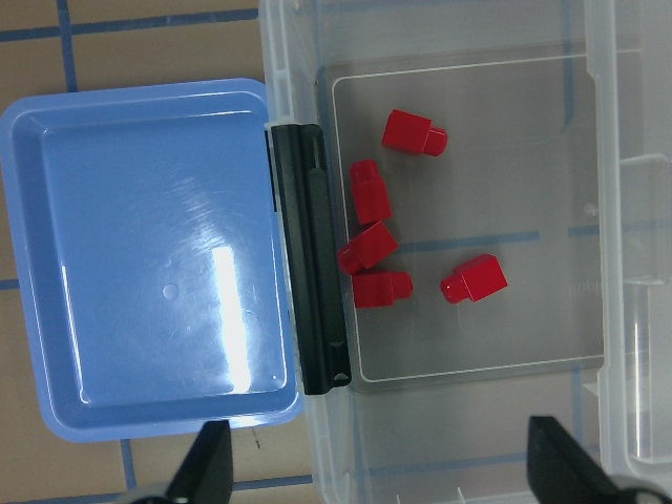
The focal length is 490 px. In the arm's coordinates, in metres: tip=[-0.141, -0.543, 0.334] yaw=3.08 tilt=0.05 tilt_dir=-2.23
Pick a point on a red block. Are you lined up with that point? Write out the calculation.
Red block: at (477, 278)
Going straight down, the gripper lands at: (344, 288)
Gap right in the picture ≈ 0.127 m
Gap up in the picture ≈ 0.011 m
Picture right, in the arm's axes = (cos(yaw), sin(yaw)) = (cos(3.08), sin(3.08)) = (-0.998, 0.062)
Picture up, in the arm's axes = (-sin(yaw), cos(yaw)) = (-0.062, -0.998)
Move = gap right × picture right + gap up × picture up = 0.127 × (-0.998, 0.062) + 0.011 × (-0.062, -0.998) = (-0.127, -0.003) m
Target = tip + move = (-0.141, -0.543) + (-0.127, -0.003) = (-0.268, -0.546) m
Distance to move = √((-0.127)² + (-0.003)²) = 0.127 m
Lined up (within 0.02 m)? 0.127 ≥ 0.02, so no
